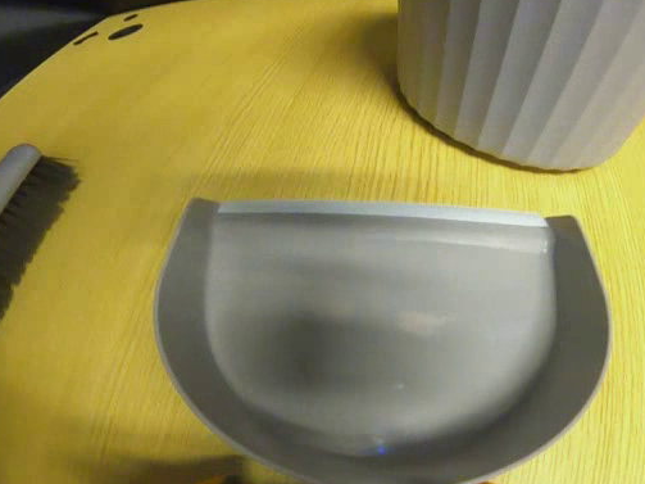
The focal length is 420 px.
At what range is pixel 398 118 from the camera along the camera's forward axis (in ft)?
0.871

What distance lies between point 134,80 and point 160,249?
23.8 cm

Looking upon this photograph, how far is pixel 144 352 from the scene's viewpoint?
0.178 meters

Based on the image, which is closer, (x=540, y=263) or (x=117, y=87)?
(x=540, y=263)

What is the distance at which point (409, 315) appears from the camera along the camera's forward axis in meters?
0.174

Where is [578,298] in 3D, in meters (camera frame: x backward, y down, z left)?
(-0.157, 0.024, -0.115)

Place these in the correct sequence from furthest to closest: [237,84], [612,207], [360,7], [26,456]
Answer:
[360,7] > [237,84] > [612,207] > [26,456]

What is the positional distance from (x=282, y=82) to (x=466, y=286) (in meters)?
0.226

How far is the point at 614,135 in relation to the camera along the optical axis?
19.3 centimetres

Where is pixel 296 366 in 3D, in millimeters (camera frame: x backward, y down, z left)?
(-165, 59, 11)

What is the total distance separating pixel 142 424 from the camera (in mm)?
157

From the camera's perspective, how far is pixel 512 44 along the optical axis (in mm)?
163

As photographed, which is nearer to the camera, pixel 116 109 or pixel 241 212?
pixel 241 212

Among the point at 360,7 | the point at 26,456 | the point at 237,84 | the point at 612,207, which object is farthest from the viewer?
the point at 360,7

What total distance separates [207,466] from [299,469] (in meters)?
0.055

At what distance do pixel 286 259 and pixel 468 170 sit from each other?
0.420ft

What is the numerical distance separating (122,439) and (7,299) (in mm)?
137

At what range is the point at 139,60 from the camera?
0.360m

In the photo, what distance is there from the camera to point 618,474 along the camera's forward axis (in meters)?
0.124

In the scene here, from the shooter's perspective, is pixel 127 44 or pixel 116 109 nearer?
pixel 116 109

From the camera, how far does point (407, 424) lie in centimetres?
14.6

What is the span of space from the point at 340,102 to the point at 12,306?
0.877ft

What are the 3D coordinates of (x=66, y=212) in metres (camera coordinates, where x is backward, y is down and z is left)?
(-0.239, -0.030, 0.173)
